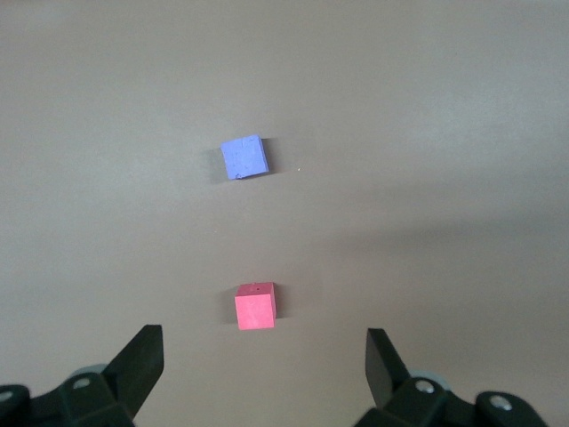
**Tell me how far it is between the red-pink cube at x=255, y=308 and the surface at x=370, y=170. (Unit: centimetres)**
~30.5 centimetres.

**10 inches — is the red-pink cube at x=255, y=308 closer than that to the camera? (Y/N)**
N.

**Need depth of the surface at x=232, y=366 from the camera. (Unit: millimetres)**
~649 millimetres.

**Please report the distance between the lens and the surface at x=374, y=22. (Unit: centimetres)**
~56.3 centimetres.

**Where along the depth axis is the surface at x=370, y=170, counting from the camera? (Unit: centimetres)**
~59.5 centimetres.

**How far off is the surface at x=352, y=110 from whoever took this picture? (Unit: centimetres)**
~58.2 centimetres.

